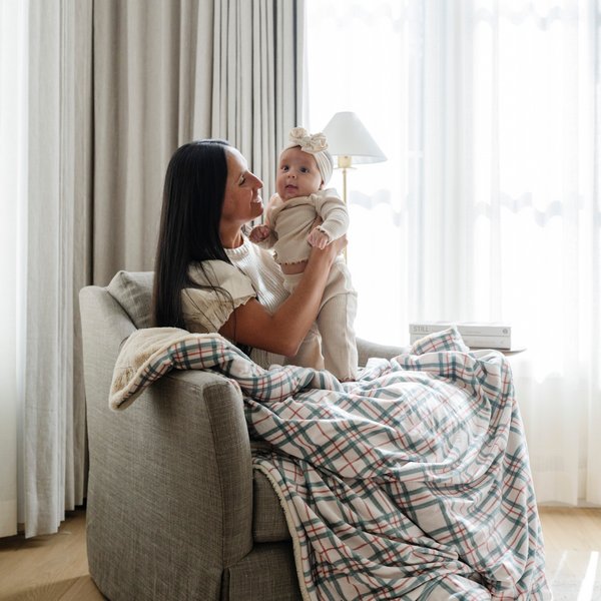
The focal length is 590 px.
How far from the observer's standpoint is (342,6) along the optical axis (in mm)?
2439

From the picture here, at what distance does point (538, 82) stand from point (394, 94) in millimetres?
575

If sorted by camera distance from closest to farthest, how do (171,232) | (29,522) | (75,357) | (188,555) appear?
(188,555) → (171,232) → (29,522) → (75,357)

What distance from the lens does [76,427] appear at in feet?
7.12

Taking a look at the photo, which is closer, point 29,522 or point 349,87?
point 29,522

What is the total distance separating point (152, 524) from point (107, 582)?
35 cm

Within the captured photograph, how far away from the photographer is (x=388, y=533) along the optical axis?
3.48 ft

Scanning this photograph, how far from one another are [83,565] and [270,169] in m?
1.52

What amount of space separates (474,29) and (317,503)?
2.11 m

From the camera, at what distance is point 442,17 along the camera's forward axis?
2.43 m

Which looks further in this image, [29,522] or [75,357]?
[75,357]

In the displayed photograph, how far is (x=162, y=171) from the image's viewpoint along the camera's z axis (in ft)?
7.57

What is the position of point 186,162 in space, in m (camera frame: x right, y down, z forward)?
(-0.28, -0.34, 1.45)

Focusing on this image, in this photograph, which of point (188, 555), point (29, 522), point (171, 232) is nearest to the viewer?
point (188, 555)

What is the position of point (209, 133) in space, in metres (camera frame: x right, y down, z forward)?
(-0.36, -0.66, 2.34)

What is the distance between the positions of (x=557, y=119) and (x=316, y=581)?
2070 millimetres

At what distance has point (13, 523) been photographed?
6.11 ft

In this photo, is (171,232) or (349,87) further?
(349,87)

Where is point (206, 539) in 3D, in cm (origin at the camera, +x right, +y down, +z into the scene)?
(-17, 43, 107)

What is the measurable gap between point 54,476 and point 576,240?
211 centimetres

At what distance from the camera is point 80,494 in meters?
2.17

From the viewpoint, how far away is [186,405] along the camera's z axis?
108 centimetres

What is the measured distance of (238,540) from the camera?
3.45 feet
